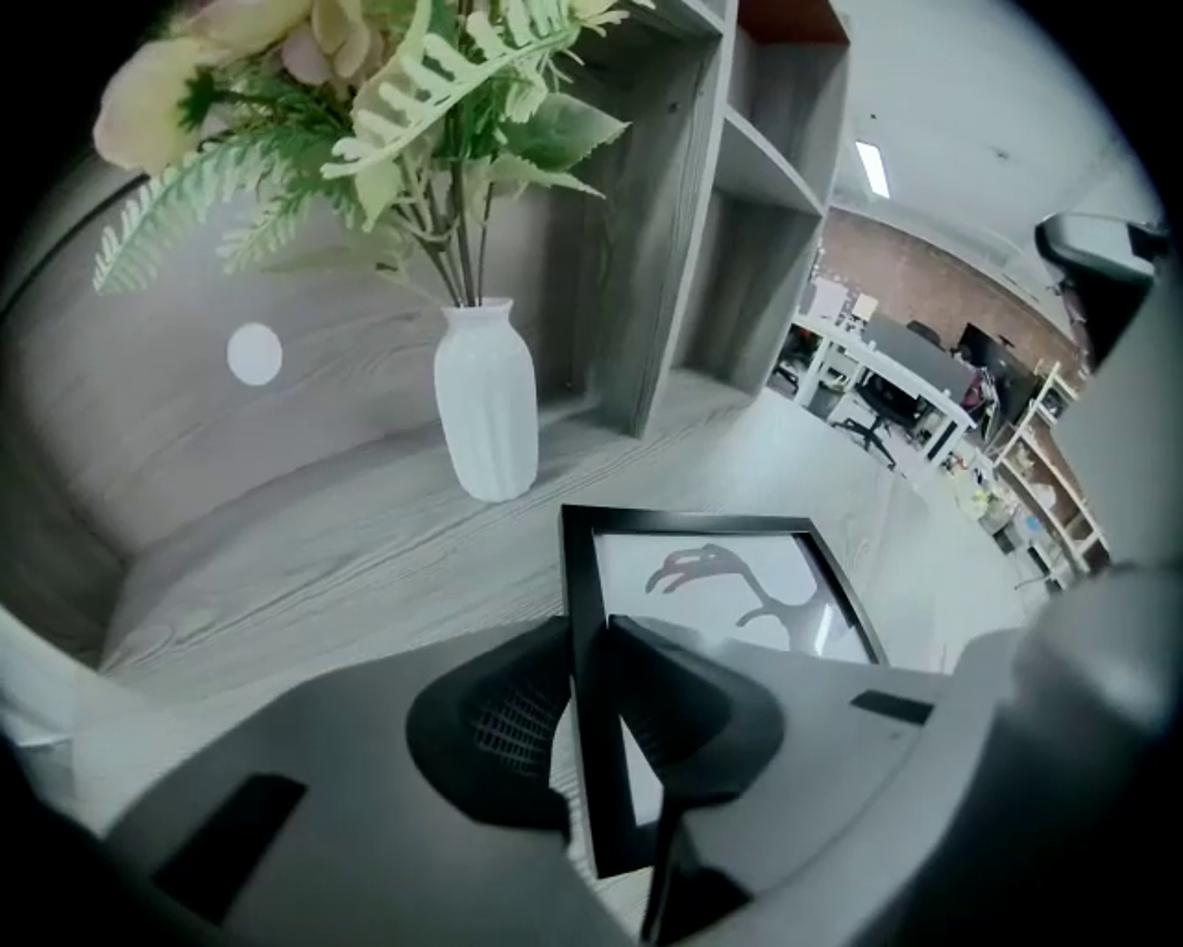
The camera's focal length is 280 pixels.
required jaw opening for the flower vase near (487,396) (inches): 2.2
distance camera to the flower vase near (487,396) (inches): 5.6
